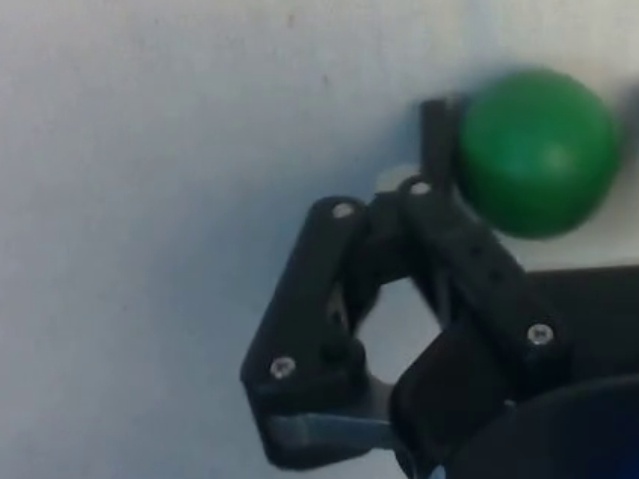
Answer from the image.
To pick up the ball at (x=540, y=151), how wide is it across?
a: 4 cm
b: 7 cm
Answer: a
